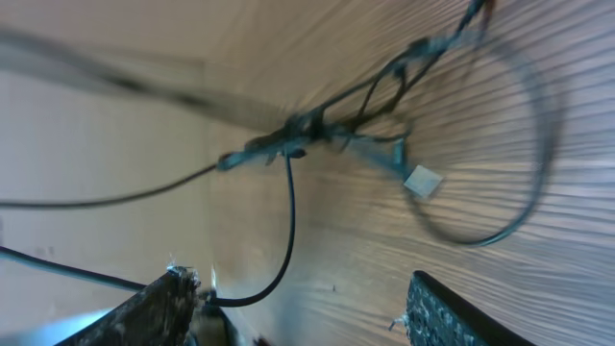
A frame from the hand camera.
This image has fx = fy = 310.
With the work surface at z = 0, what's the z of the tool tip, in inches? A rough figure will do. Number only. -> 8
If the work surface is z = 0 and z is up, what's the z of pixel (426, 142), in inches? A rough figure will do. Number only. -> 0
